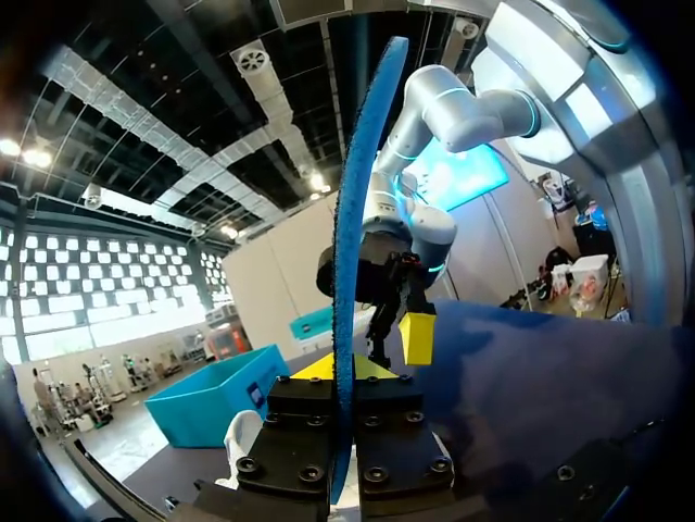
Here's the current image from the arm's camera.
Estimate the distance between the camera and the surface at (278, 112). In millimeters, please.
Approx. 4538 millimetres
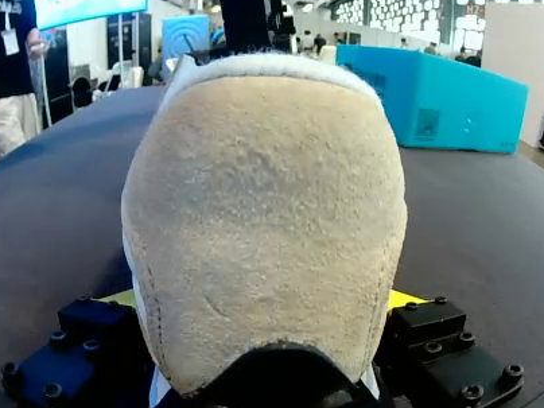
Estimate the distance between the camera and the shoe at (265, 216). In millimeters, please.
Approx. 58 millimetres
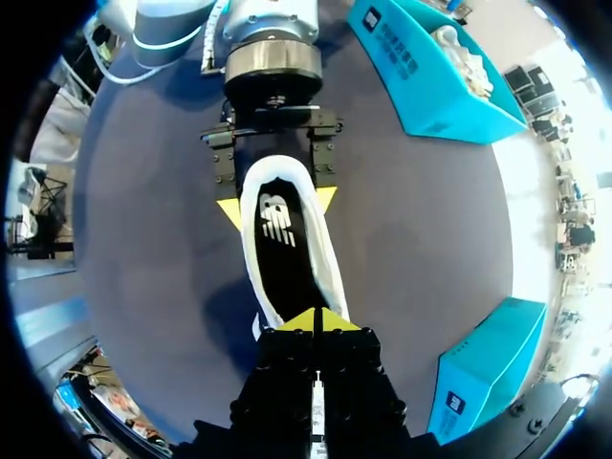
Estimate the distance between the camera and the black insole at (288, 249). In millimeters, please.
Approx. 203 millimetres
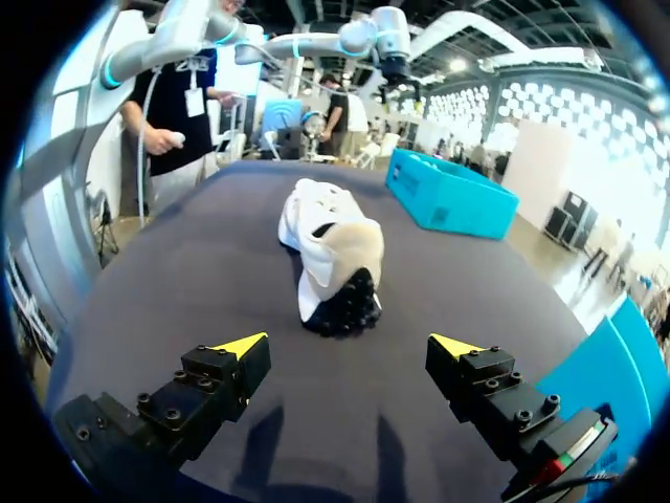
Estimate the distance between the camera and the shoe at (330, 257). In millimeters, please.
Approx. 191 millimetres
